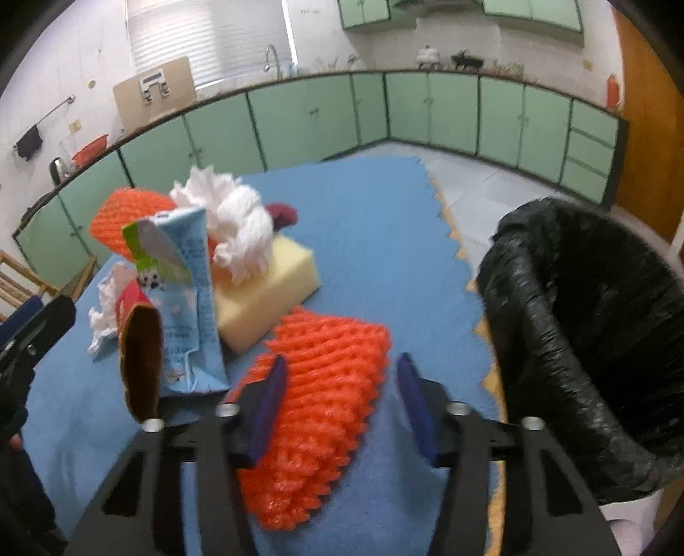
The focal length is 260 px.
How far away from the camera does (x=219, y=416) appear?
0.068m

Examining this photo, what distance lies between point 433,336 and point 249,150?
5.886 feet

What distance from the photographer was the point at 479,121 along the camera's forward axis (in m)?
1.541

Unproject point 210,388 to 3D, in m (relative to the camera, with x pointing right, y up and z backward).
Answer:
(-0.082, -0.061, -0.139)

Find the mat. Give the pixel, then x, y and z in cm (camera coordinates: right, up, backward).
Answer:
[385, 223], at (4.3, 6.8, -25.7)

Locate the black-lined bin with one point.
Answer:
[599,325]

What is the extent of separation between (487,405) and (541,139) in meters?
2.092

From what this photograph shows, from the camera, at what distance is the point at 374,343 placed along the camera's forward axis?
0.124m

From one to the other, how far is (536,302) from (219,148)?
5.816 ft

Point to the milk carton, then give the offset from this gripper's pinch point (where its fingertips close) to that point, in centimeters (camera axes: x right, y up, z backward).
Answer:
(188, 300), offset (-9.5, 3.1, -1.1)

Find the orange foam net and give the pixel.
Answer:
[325, 394]

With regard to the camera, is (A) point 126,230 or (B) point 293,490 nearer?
(B) point 293,490

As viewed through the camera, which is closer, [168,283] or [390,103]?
[168,283]

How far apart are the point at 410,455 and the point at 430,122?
246.9 cm

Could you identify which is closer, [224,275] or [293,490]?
[293,490]

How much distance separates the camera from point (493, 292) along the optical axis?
0.583 ft

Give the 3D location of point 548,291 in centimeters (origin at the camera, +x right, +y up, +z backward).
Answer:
(25.6, -0.2, -25.3)

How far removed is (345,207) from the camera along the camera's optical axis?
29.3 centimetres

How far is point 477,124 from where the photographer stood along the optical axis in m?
1.575

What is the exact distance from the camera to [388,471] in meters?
0.107

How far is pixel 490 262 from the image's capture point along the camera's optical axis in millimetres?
195
